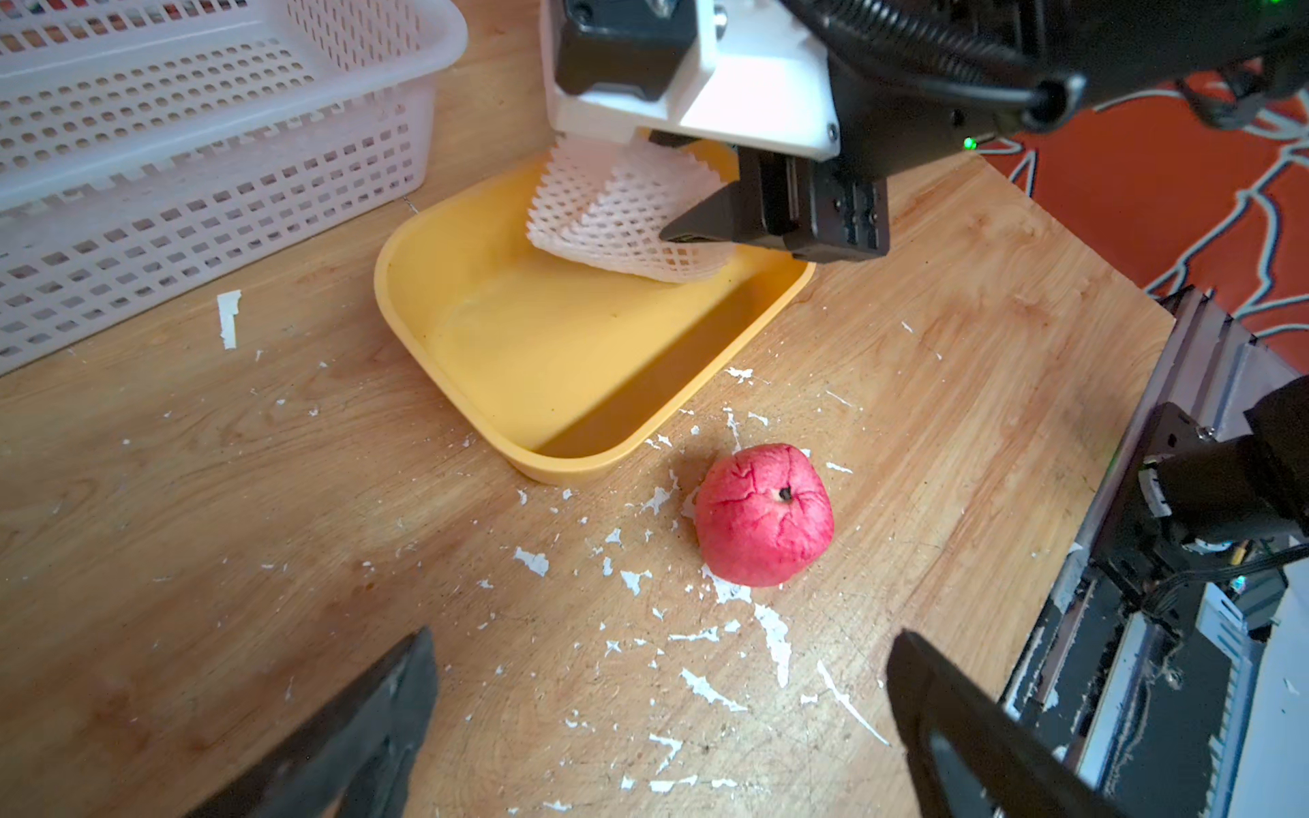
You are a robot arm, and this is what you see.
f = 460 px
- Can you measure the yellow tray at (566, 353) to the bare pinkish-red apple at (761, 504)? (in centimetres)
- about 15.3 cm
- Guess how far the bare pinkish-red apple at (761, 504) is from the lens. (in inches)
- about 8.4 in
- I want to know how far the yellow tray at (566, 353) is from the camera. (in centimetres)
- about 29.4 cm
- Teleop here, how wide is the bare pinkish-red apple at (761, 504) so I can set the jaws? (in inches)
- about 2.6 in
